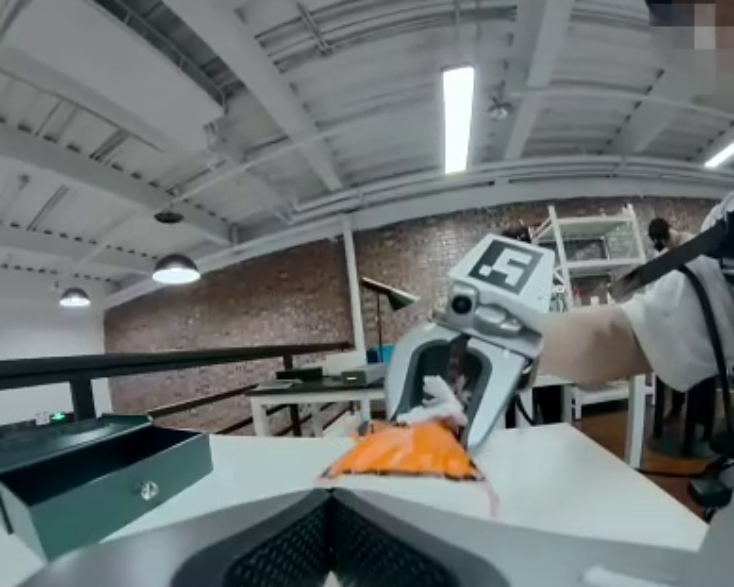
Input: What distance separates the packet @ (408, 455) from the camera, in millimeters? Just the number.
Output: 124
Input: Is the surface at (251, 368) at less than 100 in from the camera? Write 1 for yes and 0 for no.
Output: 0
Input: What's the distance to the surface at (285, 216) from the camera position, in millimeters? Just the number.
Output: 3454
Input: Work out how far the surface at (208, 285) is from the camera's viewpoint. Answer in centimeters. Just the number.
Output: 400.7
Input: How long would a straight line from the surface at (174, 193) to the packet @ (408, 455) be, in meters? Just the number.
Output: 3.748
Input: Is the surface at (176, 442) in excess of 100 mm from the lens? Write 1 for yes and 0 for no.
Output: 1
